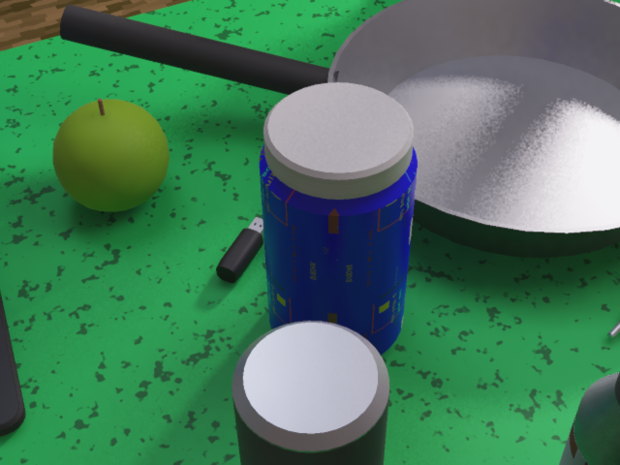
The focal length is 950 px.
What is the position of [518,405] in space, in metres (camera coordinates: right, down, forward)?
(0.102, 0.085, 0.466)

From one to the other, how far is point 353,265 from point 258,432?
0.131m

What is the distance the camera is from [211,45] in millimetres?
581

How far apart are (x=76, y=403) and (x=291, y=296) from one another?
0.122m

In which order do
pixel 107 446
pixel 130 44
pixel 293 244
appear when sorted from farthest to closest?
pixel 130 44
pixel 107 446
pixel 293 244

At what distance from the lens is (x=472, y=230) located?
1.666ft

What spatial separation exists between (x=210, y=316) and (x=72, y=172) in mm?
112

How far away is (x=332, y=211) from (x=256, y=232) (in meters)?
0.140

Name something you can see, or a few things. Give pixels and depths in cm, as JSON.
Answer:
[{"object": "jar", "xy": [338, 209], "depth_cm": 39.8}]

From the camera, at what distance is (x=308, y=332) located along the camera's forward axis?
0.329m

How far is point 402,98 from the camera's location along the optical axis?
630 mm

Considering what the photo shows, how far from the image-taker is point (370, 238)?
412mm

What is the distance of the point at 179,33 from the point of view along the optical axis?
1.914ft

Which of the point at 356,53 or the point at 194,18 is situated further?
the point at 194,18

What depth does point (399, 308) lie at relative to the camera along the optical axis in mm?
471

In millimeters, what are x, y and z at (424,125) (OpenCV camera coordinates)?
(74, -69, 610)

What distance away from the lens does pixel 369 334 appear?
462mm

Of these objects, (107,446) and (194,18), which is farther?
(194,18)
